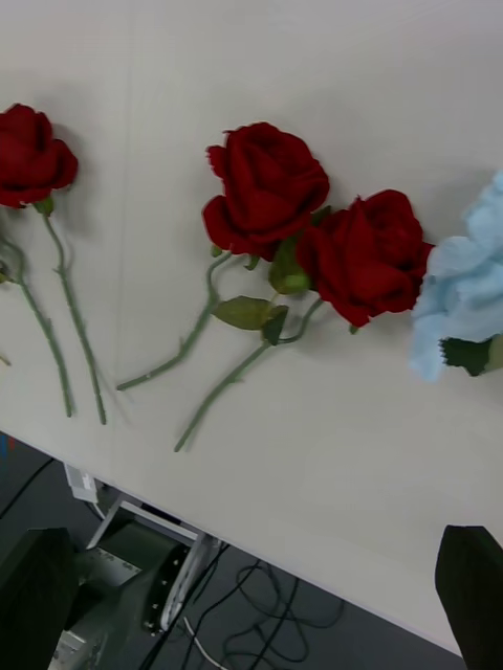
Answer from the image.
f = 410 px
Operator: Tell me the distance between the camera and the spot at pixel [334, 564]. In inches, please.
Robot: Approximately 16 in.
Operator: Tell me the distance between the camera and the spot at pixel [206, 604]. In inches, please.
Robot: Approximately 64 in.
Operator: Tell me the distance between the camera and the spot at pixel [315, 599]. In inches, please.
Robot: Approximately 56 in.
